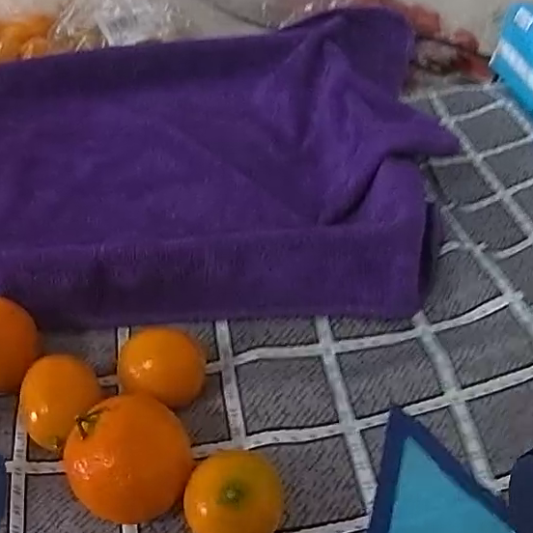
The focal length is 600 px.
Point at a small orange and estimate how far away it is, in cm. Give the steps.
Location: (126, 450)
Edge pixels: (100, 403), (157, 517)
Size in pixels = √((157 - 100)² + (517 - 403)²) = 127 px
Real size ≈ 4.0 cm
Depth = focal length × real size / size in pixels = 600 × 4.0 / 127 = 18.9 cm
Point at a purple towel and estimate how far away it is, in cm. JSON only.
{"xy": [243, 176], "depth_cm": 31.1}
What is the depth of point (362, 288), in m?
0.244
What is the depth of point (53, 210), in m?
0.302
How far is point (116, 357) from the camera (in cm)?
24.1
